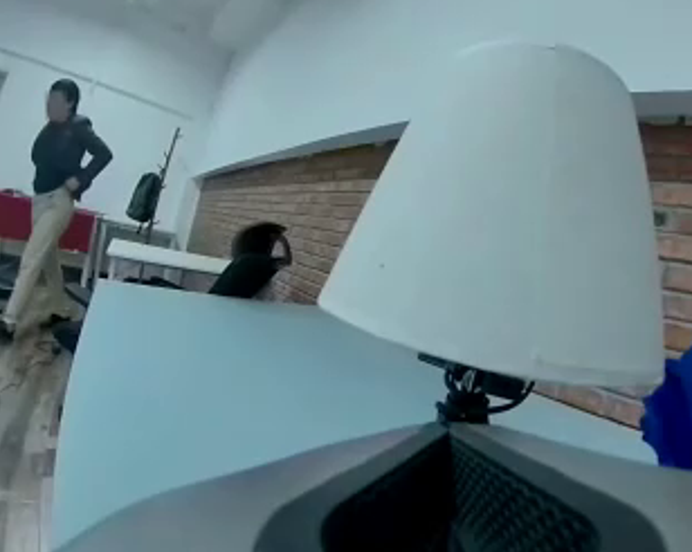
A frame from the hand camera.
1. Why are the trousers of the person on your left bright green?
They aren't green; they're beige.
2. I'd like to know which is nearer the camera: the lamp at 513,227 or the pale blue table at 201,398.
the lamp
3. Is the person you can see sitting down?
No, they're standing.
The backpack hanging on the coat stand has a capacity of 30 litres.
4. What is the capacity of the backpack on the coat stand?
30 litres.
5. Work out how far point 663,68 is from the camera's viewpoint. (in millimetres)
~394 mm
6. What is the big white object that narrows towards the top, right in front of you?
A lampshade.
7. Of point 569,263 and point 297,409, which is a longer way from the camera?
point 297,409
